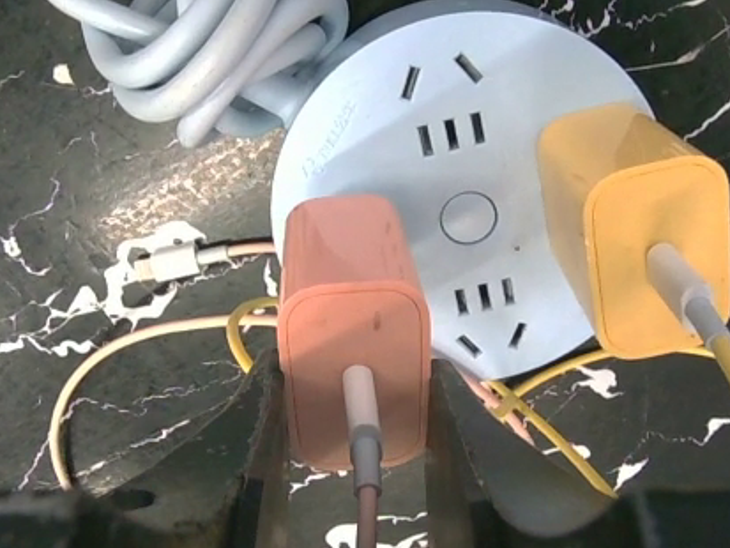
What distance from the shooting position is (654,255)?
0.131 m

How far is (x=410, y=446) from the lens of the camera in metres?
0.134

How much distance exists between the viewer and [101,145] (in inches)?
7.94

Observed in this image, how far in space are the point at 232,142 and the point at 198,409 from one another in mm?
95

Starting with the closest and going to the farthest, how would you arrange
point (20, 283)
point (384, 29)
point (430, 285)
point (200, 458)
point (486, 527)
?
1. point (486, 527)
2. point (200, 458)
3. point (384, 29)
4. point (430, 285)
5. point (20, 283)

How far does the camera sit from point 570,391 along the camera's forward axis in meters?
0.234

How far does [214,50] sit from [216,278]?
0.292 ft

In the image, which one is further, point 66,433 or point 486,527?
point 66,433

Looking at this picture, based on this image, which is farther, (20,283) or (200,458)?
(20,283)

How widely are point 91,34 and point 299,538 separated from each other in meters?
0.190

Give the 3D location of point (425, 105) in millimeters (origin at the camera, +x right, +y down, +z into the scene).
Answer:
(14, -40, 162)

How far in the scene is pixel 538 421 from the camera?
233 mm

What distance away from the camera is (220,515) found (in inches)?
2.60

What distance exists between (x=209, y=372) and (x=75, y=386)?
0.047m

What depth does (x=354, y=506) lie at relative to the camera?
256mm

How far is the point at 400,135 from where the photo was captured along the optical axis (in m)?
0.165

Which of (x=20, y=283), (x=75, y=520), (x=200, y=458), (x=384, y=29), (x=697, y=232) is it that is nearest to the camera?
(x=75, y=520)

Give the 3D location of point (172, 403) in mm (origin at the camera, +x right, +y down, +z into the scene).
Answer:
(-66, 45, 238)

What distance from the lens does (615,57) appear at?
7.48 inches

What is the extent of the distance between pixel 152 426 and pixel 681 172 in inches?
7.48

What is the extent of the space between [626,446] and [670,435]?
0.62 inches

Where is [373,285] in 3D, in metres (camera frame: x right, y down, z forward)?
(0.002, 0.002, 0.121)

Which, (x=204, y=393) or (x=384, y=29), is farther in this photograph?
(x=204, y=393)
